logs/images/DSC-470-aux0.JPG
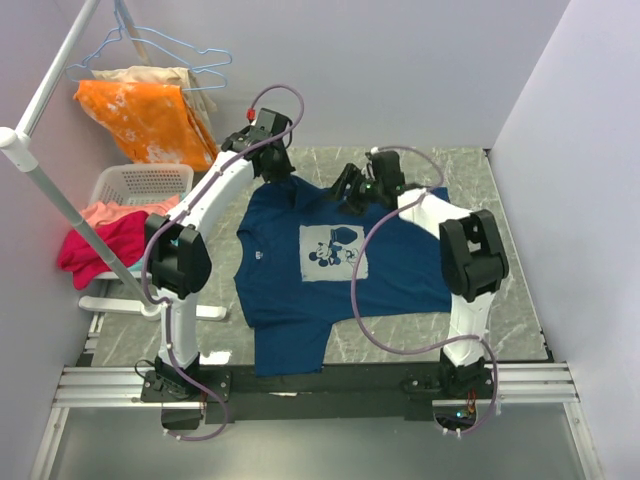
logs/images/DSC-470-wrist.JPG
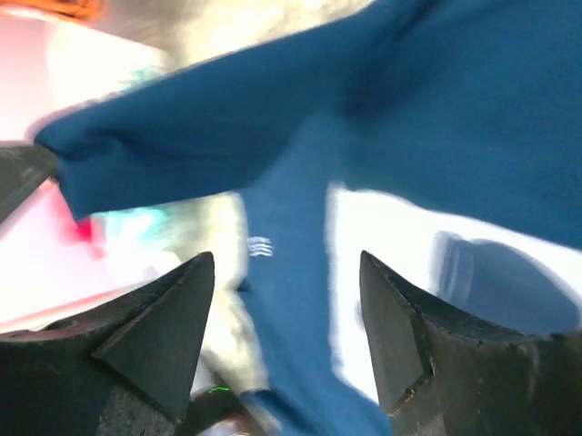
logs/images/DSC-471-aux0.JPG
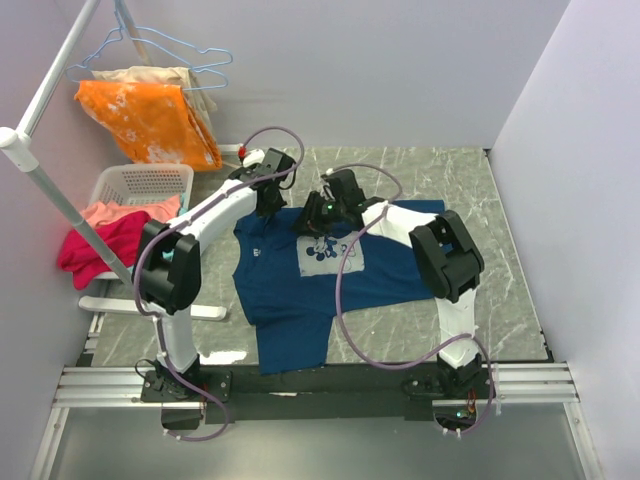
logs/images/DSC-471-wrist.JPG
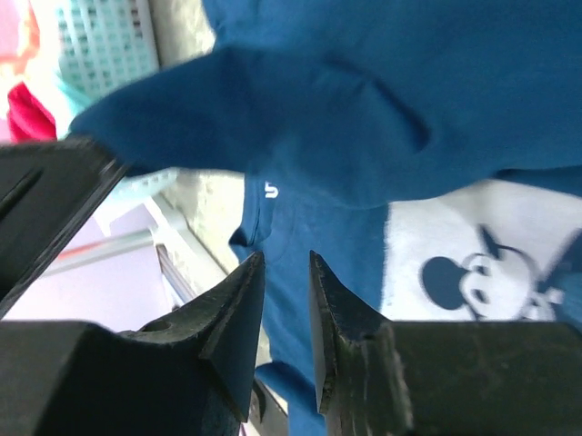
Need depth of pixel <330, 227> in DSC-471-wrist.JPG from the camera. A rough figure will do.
237 mm.

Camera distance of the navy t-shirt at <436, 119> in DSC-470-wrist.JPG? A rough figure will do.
192 mm.

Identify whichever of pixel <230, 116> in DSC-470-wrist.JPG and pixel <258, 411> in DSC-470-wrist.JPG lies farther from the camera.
Pixel <258, 411> in DSC-470-wrist.JPG.

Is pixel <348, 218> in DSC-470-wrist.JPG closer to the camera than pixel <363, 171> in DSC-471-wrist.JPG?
No.

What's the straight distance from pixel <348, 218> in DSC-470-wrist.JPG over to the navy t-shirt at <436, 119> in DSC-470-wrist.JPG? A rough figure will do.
100 mm.

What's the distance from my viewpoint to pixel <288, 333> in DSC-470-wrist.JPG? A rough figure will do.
384 mm.

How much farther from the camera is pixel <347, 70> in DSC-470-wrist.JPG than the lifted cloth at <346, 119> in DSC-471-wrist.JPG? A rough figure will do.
34 mm.

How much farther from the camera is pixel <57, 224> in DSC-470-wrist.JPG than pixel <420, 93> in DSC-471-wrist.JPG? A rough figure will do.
504 mm.

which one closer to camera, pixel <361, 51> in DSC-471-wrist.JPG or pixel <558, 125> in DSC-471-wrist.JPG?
Pixel <558, 125> in DSC-471-wrist.JPG.

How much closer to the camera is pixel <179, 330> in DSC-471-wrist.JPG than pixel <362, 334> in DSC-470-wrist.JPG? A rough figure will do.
214 mm.

